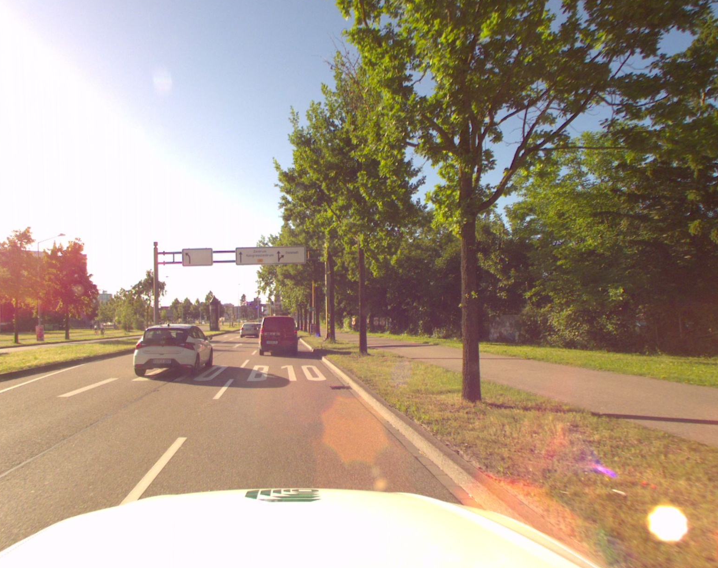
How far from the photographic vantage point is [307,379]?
36.9 feet

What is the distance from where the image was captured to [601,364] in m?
12.1

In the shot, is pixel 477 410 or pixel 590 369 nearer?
pixel 477 410

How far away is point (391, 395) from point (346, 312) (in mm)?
49318

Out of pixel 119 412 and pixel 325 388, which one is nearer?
pixel 119 412

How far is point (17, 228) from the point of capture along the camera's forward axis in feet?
111

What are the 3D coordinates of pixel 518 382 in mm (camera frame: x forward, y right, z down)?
(9927, 3161, 2039)

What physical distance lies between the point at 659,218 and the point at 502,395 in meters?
14.1

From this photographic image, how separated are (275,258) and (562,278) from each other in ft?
57.6

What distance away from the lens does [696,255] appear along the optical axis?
719 inches

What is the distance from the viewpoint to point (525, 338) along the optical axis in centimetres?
2731

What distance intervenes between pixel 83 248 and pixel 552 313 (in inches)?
1707

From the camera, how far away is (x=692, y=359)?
15041mm

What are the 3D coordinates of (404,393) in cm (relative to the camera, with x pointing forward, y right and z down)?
(823, 75, 195)

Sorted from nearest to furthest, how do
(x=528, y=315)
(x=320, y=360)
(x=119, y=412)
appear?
(x=119, y=412)
(x=320, y=360)
(x=528, y=315)

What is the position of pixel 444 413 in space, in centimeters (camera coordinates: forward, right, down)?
(657, 114, 182)

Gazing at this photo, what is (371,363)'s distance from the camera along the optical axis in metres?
13.7

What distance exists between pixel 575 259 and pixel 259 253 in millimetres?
19605

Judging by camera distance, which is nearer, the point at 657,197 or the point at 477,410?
the point at 477,410

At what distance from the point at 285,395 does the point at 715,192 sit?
1787 centimetres

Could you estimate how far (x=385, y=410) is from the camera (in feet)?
23.9

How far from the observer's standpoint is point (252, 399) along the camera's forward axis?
8.24m

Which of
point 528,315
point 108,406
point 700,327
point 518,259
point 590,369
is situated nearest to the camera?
point 108,406
